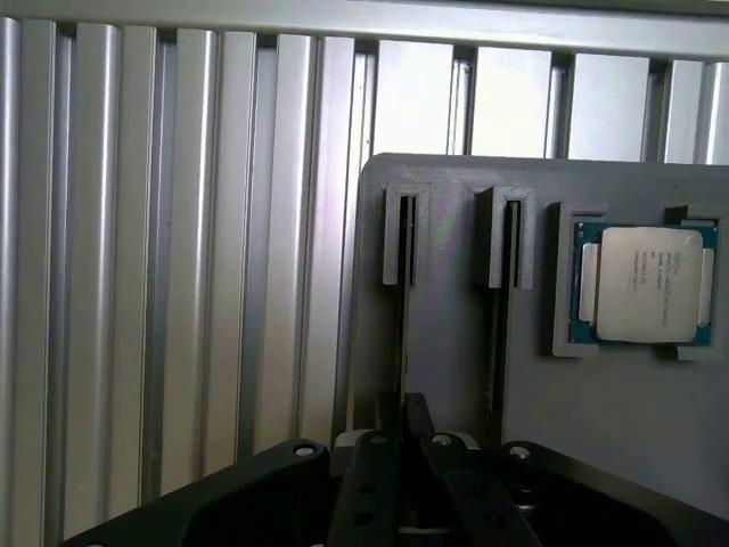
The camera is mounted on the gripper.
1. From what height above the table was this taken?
0.183 m
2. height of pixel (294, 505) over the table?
0.087 m
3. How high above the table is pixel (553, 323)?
0.017 m
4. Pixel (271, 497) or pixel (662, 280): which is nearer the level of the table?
Pixel (662, 280)
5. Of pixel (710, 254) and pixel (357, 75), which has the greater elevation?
Pixel (710, 254)
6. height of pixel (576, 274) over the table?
0.020 m
